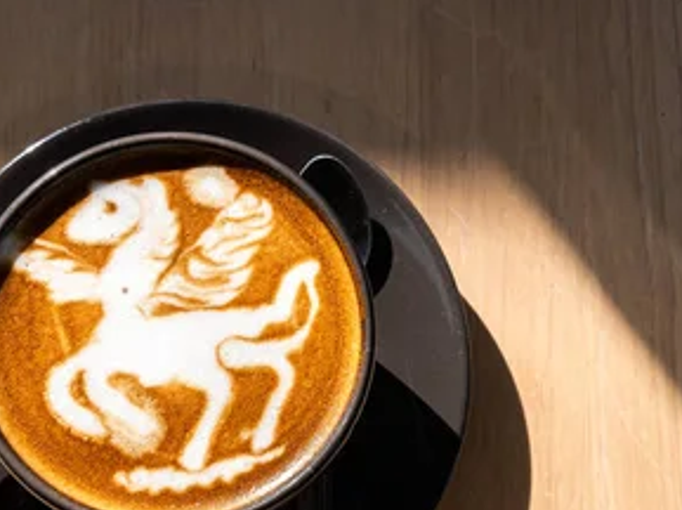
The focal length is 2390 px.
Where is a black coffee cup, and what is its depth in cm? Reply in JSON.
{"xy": [27, 213], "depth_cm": 60.0}
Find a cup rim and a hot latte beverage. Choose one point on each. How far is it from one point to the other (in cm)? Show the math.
Cup rim: at (29, 471), depth ≈ 59.0 cm
Hot latte beverage: at (175, 343), depth ≈ 59.5 cm
Difference across the image ≈ 4.8 cm
Depth difference = 59.5 − 59.0 = 0.5 cm
Straight-line distance = √(difference across the image² + depth difference²) = √(4.8² + 0.5²) = 4.8 cm
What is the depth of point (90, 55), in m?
0.676
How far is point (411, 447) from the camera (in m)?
0.637
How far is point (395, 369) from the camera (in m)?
0.638
